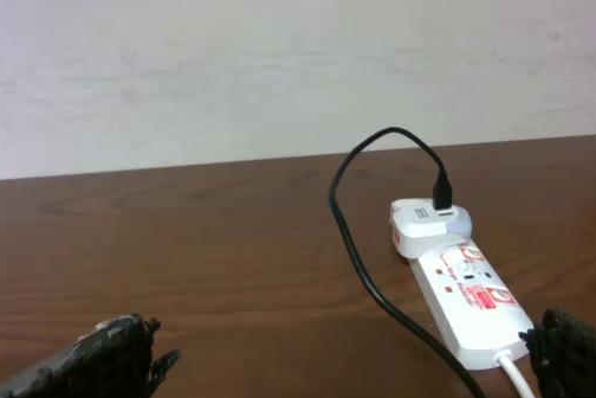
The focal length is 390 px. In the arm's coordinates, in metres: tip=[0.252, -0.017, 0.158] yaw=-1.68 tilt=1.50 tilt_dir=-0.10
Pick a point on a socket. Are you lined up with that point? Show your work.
Socket: at (468, 296)
Where the gripper would land if lowered straight down: below the image
Gap right in the image ≈ 0.094 m
Gap up in the image ≈ 0.161 m
Image right, in the arm's axes = (cos(yaw), sin(yaw)) = (cos(-1.68), sin(-1.68)) = (-0.109, -0.994)
Image up, in the arm's axes = (-sin(yaw), cos(yaw)) = (0.994, -0.109)
Move = gap right × image right + gap up × image up = 0.094 × (-0.109, -0.994) + 0.161 × (0.994, -0.109) = (0.150, -0.111) m
New position = tip + move = (0.252, -0.017) + (0.150, -0.111) = (0.402, -0.128) m
Distance to move = √(0.150² + (-0.111)²) = 0.187 m
Lined up (within 0.02 m)? 0.187 ≥ 0.02, so no
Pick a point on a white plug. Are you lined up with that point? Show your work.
White plug: at (427, 224)
Where the gripper would land if lowered straight down: below the image
Gap right in the image ≈ 0.074 m
Gap up in the image ≈ 0.225 m
Image right, in the arm's axes = (cos(yaw), sin(yaw)) = (cos(-1.68), sin(-1.68)) = (-0.109, -0.994)
Image up, in the arm's axes = (-sin(yaw), cos(yaw)) = (0.994, -0.109)
Move = gap right × image right + gap up × image up = 0.074 × (-0.109, -0.994) + 0.225 × (0.994, -0.109) = (0.216, -0.098) m
New position = tip + move = (0.252, -0.017) + (0.216, -0.098) = (0.468, -0.115) m
Distance to move = √(0.216² + (-0.098)²) = 0.237 m
Lined up (within 0.02 m)? 0.237 ≥ 0.02, so no
